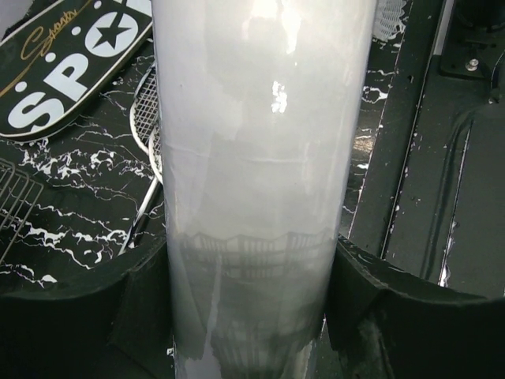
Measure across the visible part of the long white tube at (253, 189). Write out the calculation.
True size ≈ 5.4 cm
Endpoints: (164, 189), (344, 189)
Apparent size = 344 − 164 = 180 px
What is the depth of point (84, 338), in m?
0.057
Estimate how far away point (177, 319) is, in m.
0.105
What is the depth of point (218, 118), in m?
0.073
